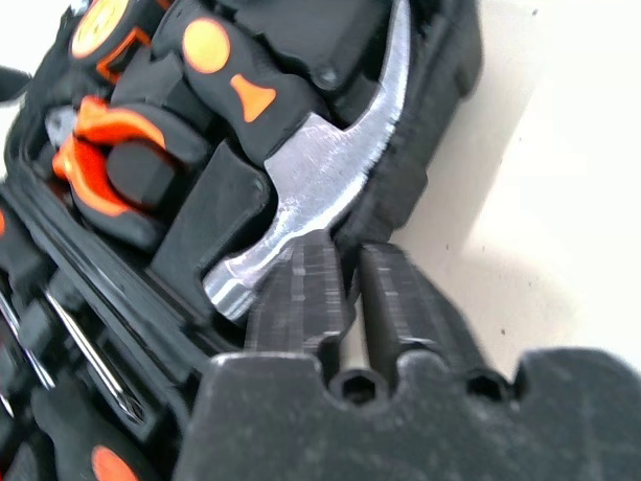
<question>The spot at pixel (42,104): how much farther than the spot at pixel (380,183) in cm?</question>
<answer>~12cm</answer>
<question>The spot at pixel (88,91): how much farther than the spot at pixel (466,277) in cm?</question>
<answer>~9cm</answer>
<question>What distance is there between the spot at pixel (42,104) and the hammer located at (319,185) in cm?</question>
<answer>~20cm</answer>
<question>Camera-to-hammer located at (319,185) range in cm?</question>
<answer>~10cm</answer>
